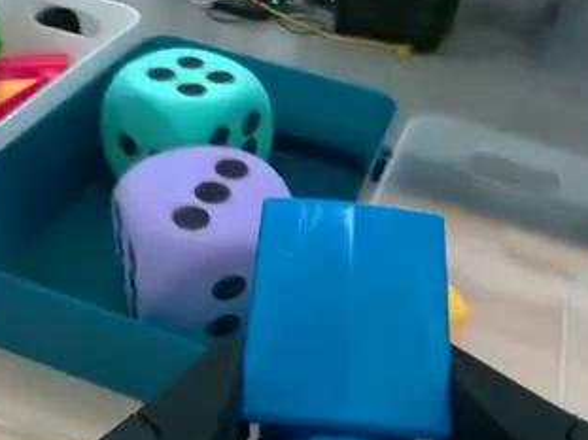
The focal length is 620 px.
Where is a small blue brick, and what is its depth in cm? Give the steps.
Pixel: (346, 348)
Endpoints: (252, 310), (446, 326)
Size in the image = √((446 - 252)² + (326 - 310)²) = 195 px
True size ≈ 3.0 cm
Depth = focal length · true size / size in the image = 620 · 3.0 / 195 = 9.5 cm
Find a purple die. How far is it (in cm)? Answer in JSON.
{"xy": [191, 193], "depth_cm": 28.8}
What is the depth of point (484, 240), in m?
0.42
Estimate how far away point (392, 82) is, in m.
2.55
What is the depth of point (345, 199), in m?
0.44
